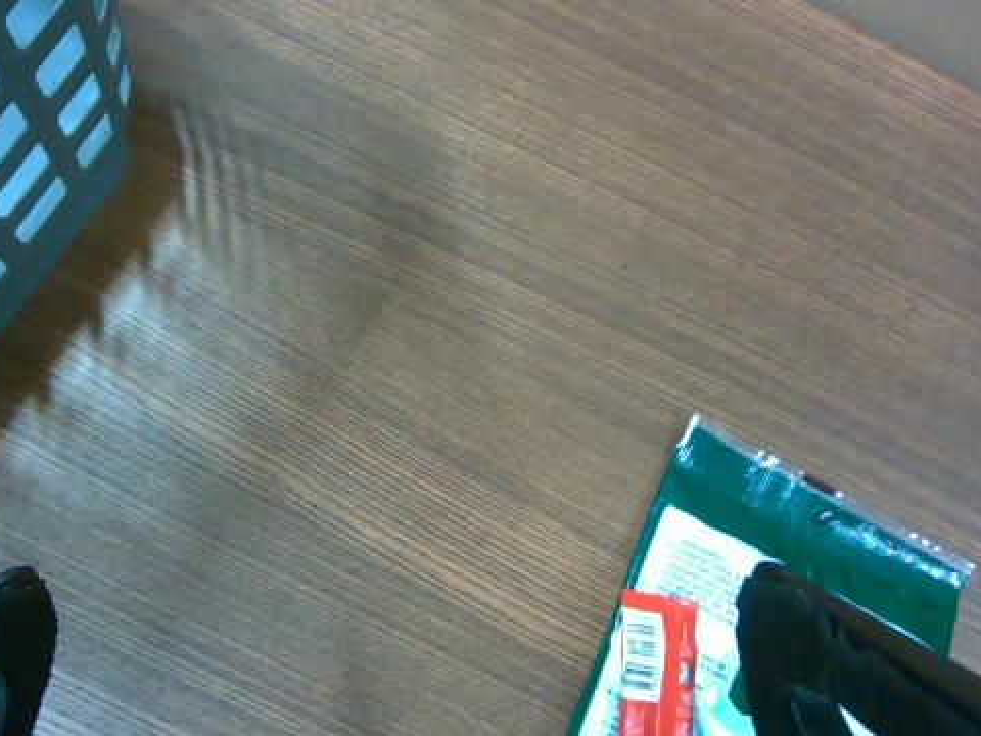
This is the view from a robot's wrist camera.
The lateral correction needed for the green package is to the right.
